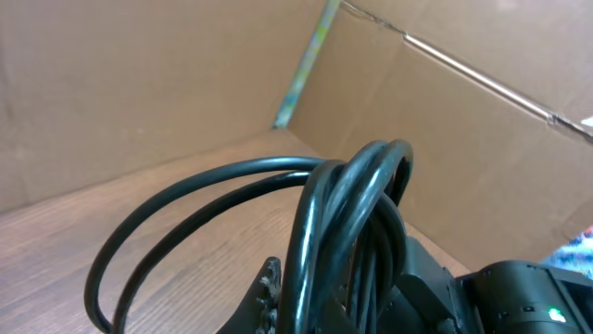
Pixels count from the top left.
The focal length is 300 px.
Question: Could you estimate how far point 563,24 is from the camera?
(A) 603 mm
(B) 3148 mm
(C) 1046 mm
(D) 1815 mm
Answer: (A) 603 mm

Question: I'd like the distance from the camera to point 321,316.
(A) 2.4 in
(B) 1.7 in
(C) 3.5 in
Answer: (A) 2.4 in

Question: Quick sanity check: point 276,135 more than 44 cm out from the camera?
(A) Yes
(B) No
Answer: (A) Yes

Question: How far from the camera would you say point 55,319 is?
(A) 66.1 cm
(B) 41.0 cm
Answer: (B) 41.0 cm

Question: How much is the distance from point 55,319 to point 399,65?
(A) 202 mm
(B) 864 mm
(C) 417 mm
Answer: (B) 864 mm

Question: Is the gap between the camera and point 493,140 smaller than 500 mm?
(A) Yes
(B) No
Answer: (B) No

